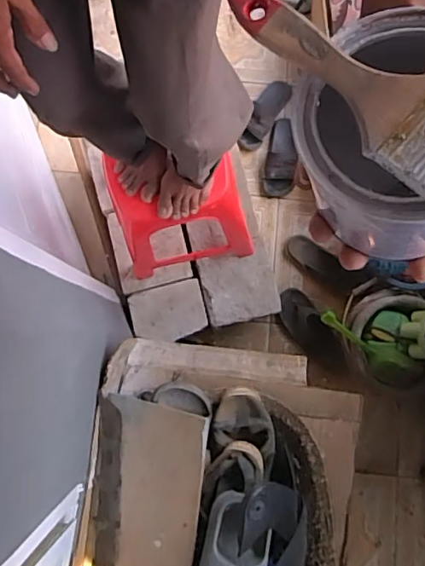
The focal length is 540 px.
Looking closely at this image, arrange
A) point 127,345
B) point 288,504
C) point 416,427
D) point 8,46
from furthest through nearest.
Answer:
1. point 416,427
2. point 127,345
3. point 288,504
4. point 8,46

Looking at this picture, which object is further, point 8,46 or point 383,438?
point 383,438

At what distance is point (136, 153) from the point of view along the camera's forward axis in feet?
3.15

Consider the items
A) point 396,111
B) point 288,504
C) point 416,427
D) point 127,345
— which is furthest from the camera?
point 416,427

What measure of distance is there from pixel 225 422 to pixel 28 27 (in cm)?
78.6

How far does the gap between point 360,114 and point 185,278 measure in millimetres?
1281

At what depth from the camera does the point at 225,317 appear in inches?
58.45

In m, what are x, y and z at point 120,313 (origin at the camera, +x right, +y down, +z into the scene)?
(-0.244, 0.075, 1.477)

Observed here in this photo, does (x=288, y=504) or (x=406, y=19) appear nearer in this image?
(x=406, y=19)

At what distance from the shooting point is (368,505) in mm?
1650

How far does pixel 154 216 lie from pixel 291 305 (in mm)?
717

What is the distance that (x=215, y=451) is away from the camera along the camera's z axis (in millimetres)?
1065

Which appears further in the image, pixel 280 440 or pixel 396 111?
pixel 280 440

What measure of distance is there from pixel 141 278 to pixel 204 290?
0.17 meters

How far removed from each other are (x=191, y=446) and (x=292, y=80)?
1264mm

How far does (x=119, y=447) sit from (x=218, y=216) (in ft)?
1.62

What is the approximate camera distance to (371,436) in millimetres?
1680

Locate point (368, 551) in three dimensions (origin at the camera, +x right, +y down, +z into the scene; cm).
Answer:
(43.9, 74.4, 163.3)

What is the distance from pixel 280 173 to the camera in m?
1.70

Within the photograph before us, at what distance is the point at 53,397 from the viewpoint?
0.79 metres

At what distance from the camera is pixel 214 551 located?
38.44 inches

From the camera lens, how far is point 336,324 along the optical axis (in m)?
1.42

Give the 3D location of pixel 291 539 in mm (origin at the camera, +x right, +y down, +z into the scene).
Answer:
(142, 453, 1041)
